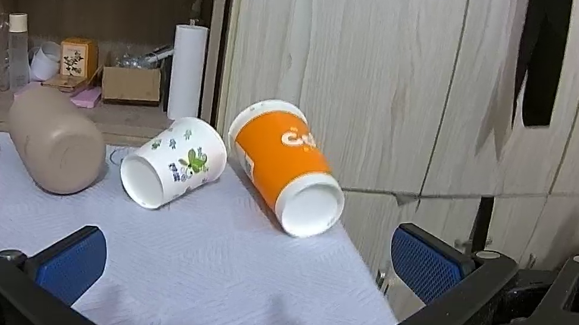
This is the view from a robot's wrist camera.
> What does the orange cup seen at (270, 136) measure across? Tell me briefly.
Approximately 6.6cm.
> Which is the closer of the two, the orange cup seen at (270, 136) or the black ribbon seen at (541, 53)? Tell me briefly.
Going with the orange cup.
